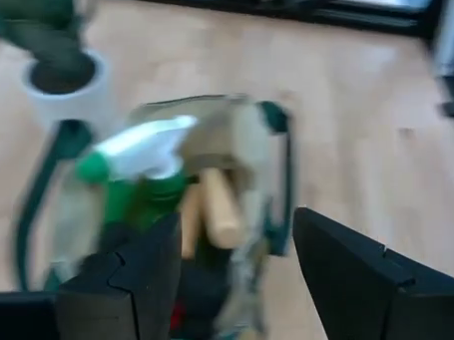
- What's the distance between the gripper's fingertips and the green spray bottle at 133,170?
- 10.8 centimeters
